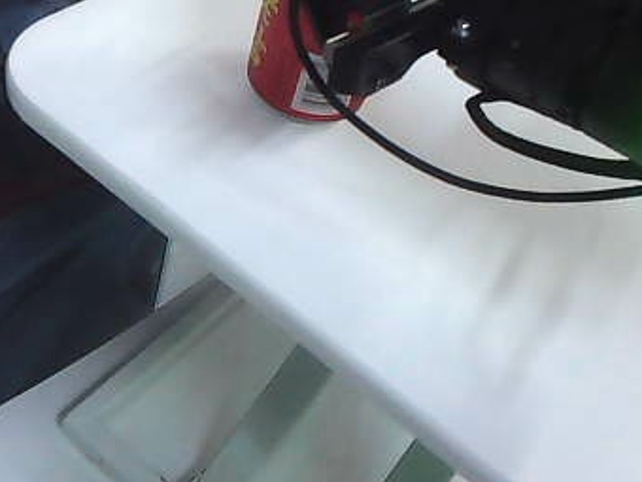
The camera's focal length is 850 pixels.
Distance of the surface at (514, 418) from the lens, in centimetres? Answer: about 35.4 cm
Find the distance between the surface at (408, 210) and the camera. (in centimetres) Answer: about 41.5 cm
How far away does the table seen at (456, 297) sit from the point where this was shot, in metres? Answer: about 0.387 m
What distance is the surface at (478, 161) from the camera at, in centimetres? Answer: about 45.1 cm
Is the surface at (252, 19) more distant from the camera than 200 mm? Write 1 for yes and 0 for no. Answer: 1
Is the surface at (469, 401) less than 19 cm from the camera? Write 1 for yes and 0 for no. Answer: 0
